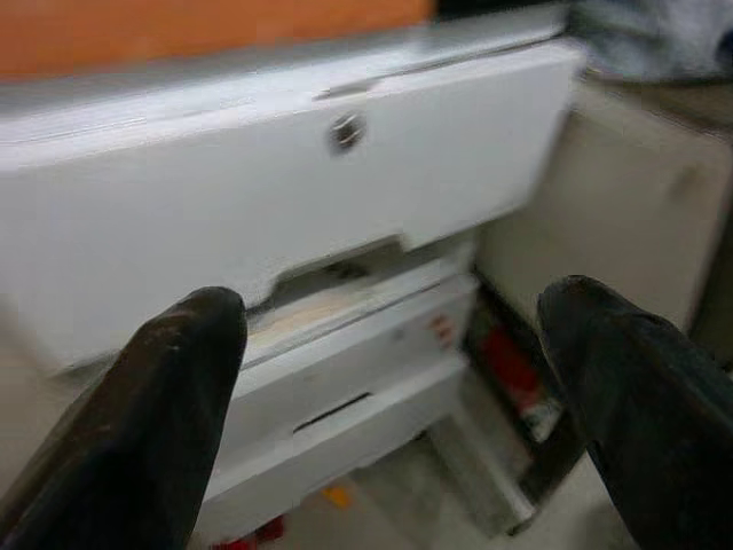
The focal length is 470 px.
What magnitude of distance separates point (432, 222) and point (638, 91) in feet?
0.63

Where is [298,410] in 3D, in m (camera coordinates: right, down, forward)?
(-0.079, 0.148, 0.521)

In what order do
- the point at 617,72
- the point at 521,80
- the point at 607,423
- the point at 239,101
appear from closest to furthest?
1. the point at 607,423
2. the point at 239,101
3. the point at 521,80
4. the point at 617,72

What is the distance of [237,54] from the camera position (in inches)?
9.62

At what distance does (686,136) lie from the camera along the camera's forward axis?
32.4 cm

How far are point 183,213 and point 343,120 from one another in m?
0.11

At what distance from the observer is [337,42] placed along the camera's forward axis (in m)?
0.27

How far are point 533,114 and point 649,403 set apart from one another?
0.34 metres

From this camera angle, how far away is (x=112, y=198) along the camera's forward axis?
24.5 cm

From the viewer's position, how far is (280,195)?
0.965ft

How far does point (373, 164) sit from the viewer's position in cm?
31.3

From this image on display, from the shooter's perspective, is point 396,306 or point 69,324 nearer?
point 69,324

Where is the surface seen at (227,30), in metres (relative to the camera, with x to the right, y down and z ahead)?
(-0.071, -0.124, 0.232)

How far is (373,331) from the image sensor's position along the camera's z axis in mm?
494

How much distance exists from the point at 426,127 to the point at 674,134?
18.0 centimetres

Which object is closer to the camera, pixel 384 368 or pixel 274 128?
pixel 274 128

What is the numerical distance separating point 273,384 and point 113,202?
0.27 m

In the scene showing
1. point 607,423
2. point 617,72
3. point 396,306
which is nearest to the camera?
point 607,423

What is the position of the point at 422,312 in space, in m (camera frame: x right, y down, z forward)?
(0.058, 0.038, 0.517)

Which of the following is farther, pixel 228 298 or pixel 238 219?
pixel 238 219

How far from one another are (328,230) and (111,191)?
14.1 cm

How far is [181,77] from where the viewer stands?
0.24 m

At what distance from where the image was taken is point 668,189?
342 mm
